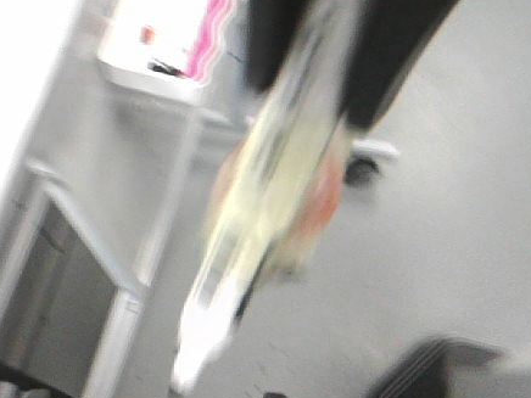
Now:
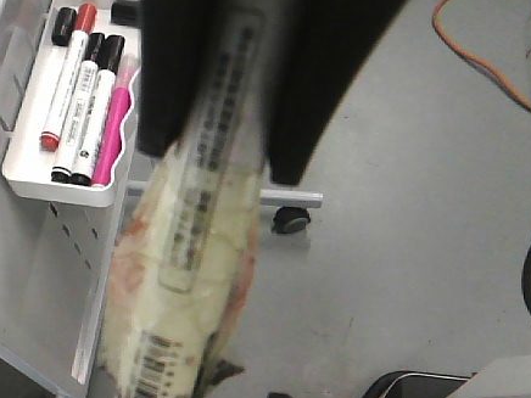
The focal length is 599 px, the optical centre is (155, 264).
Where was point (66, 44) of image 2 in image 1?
out of view
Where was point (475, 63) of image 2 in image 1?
out of view
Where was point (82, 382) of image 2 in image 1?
[146, 284]
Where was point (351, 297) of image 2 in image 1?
[409, 256]
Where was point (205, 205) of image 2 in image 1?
moved
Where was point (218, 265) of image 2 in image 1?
moved
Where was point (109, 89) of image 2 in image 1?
out of view
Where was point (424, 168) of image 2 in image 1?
[507, 137]
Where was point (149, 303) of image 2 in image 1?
moved
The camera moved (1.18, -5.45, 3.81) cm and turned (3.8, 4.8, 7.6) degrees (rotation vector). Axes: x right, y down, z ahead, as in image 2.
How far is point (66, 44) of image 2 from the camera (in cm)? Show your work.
Same point in image 1: out of view, so can't triangulate
Depth by eye ≈ 50.7 cm
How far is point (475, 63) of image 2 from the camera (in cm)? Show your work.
Same point in image 1: out of view, so can't triangulate
Depth by eye ≈ 124.8 cm
